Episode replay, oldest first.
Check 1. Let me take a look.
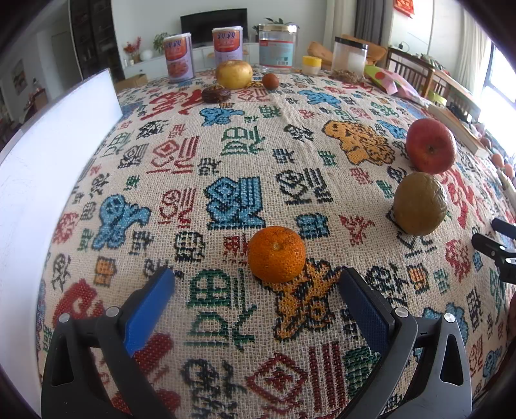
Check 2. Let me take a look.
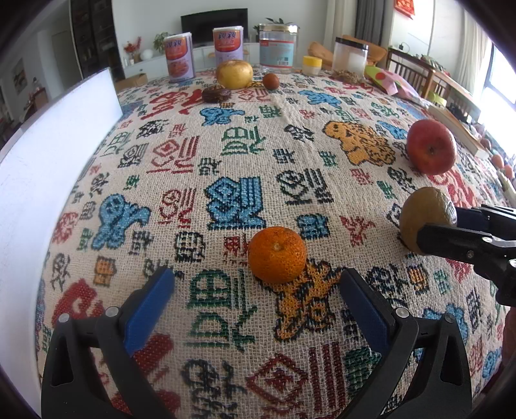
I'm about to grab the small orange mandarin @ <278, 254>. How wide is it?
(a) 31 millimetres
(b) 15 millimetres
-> a
